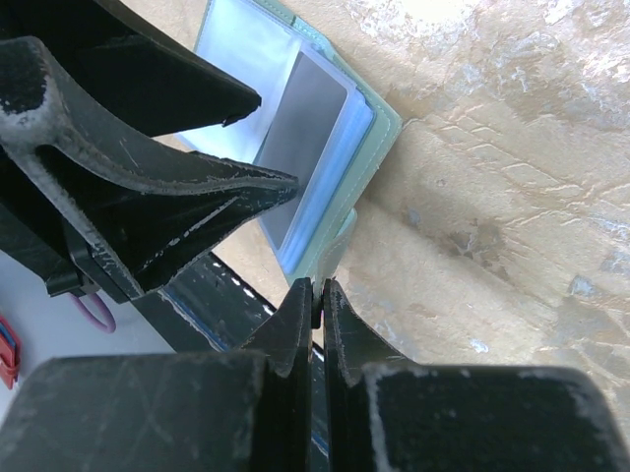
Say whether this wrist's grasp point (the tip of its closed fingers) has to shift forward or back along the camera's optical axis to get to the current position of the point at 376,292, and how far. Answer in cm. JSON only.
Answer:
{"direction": "forward", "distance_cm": 6.4}

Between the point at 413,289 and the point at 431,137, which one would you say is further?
the point at 413,289

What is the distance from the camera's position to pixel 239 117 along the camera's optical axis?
18.5cm

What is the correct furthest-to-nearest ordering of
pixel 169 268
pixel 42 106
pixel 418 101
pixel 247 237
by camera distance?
pixel 247 237, pixel 418 101, pixel 169 268, pixel 42 106

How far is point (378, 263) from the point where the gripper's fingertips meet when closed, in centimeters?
6.7

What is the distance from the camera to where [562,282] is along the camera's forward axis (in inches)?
6.30

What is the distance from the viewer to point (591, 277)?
15.4 cm

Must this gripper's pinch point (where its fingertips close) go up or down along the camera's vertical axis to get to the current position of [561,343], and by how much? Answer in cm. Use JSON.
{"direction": "down", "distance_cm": 2.6}

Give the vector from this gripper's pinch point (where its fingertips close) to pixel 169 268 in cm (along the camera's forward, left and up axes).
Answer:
(0.1, 5.8, 0.7)

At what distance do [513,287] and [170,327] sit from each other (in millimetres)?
273

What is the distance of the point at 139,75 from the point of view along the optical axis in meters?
0.14

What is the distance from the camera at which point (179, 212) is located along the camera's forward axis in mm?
135

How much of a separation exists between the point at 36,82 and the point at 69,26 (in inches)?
2.92

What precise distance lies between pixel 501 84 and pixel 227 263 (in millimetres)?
203

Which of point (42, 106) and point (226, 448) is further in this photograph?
point (42, 106)

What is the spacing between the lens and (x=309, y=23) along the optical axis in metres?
0.19

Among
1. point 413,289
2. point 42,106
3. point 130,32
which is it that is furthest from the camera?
point 413,289

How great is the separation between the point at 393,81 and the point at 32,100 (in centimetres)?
14.8

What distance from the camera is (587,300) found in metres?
0.16

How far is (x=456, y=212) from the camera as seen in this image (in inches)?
6.98

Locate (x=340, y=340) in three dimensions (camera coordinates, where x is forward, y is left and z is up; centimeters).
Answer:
(8.8, -0.4, -2.2)

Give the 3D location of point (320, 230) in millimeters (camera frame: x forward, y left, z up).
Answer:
(177, 1, 5)

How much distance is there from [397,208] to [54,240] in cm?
14.2

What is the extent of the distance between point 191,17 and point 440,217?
19.4 cm

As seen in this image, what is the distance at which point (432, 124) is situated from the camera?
0.17 m

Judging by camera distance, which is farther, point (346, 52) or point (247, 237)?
point (247, 237)

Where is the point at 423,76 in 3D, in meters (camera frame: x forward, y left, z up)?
(0.169, -0.044, 0.073)
